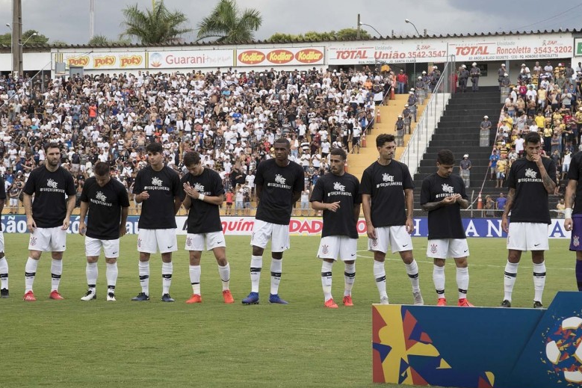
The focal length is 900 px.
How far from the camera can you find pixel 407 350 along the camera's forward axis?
732 centimetres

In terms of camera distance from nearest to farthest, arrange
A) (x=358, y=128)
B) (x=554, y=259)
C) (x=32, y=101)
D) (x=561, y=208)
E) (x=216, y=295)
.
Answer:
(x=216, y=295), (x=554, y=259), (x=561, y=208), (x=358, y=128), (x=32, y=101)

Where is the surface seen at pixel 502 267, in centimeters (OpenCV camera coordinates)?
(487, 169, 2087)

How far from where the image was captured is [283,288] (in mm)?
16203

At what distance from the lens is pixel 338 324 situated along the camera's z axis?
1098 cm

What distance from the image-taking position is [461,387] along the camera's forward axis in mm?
7216

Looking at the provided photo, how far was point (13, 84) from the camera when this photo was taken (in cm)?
5432

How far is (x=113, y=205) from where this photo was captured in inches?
548

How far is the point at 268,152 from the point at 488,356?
34.8m

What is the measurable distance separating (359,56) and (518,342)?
47894mm

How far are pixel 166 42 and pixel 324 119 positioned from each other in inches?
987

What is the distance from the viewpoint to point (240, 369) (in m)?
8.12

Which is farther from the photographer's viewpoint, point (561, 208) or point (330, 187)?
point (561, 208)

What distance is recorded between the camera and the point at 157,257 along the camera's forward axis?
25.4 m

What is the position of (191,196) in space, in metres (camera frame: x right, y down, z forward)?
(-1.45, 0.03, 13.22)

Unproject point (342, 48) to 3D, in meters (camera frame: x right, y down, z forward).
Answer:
(3.09, -8.72, 54.05)

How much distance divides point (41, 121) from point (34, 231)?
37447 mm

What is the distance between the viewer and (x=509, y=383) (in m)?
7.09

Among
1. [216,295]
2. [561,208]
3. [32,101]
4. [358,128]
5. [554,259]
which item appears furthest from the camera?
[32,101]

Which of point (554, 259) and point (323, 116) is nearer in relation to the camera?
point (554, 259)

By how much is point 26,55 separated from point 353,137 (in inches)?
1086

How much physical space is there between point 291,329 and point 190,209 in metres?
3.62

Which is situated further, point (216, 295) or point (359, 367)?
point (216, 295)
